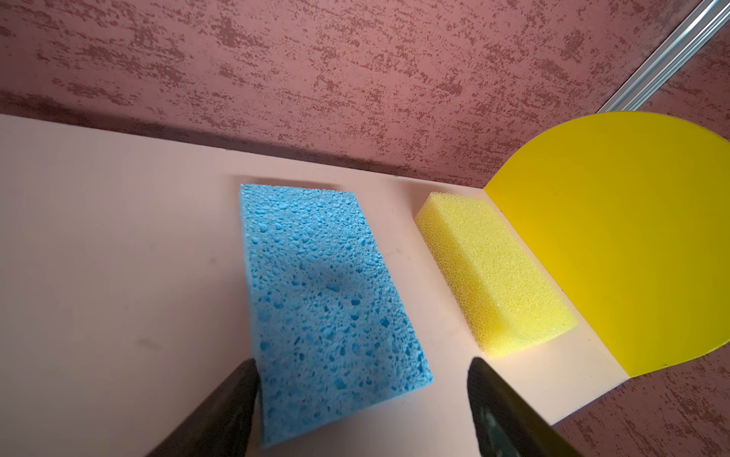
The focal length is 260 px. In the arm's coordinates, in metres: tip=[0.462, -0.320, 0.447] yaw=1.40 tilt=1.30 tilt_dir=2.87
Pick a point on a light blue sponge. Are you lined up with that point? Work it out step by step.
Light blue sponge: at (316, 285)
Where the gripper would land if lowered straight down: (348, 387)
Error right in the image: about -0.018 m
Error up in the image: about 0.041 m
Image right, in the arm's axes = (cos(yaw), sin(yaw)) = (cos(1.40), sin(1.40)) = (0.170, 0.985)
Image up, in the arm's axes = (-sin(yaw), cos(yaw)) = (-0.985, 0.170)
Move = error right * image right + error up * image up = -0.018 * (0.170, 0.985) + 0.041 * (-0.985, 0.170) = (-0.043, -0.011) m
Target = tip + move = (0.462, -0.320) + (-0.043, -0.011) = (0.419, -0.331) m
Distance to move = sqrt((-0.043)^2 + (-0.011)^2) = 0.044 m
Lined up (within 0.02 m)? 0.044 >= 0.02, so no
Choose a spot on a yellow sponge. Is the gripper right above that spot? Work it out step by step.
Yellow sponge: at (489, 269)
Where the gripper would land if lowered straight down: (348, 387)
Error right in the image: about 0.091 m
Error up in the image: about 0.071 m
Image right, in the arm's axes = (cos(yaw), sin(yaw)) = (cos(1.40), sin(1.40)) = (0.170, 0.985)
Image up, in the arm's axes = (-sin(yaw), cos(yaw)) = (-0.985, 0.170)
Move = error right * image right + error up * image up = 0.091 * (0.170, 0.985) + 0.071 * (-0.985, 0.170) = (-0.054, 0.102) m
Target = tip + move = (0.462, -0.320) + (-0.054, 0.102) = (0.408, -0.218) m
Distance to move = sqrt((-0.054)^2 + 0.102^2) = 0.115 m
Lined up (within 0.02 m)? 0.115 >= 0.02, so no
